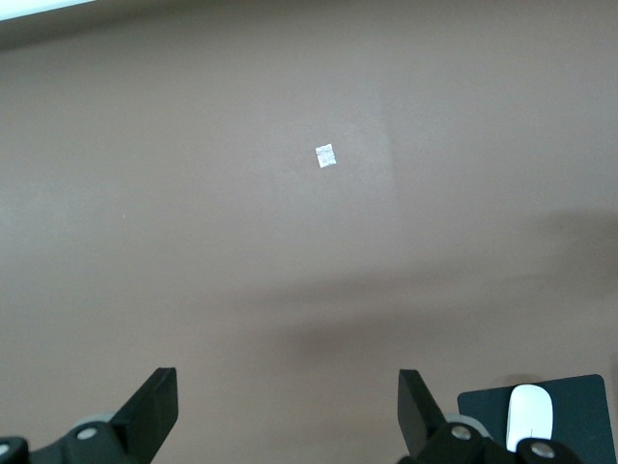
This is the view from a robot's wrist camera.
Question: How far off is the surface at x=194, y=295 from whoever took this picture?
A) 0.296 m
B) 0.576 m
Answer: B) 0.576 m

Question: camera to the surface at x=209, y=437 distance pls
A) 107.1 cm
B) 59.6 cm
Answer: B) 59.6 cm

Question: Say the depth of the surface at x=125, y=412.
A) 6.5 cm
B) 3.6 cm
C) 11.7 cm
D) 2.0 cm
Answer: C) 11.7 cm

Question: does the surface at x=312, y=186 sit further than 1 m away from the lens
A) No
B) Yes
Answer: A) No

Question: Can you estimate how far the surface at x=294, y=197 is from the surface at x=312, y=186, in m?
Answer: 0.030 m.

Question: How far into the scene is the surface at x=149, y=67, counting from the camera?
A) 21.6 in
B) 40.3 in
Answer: A) 21.6 in

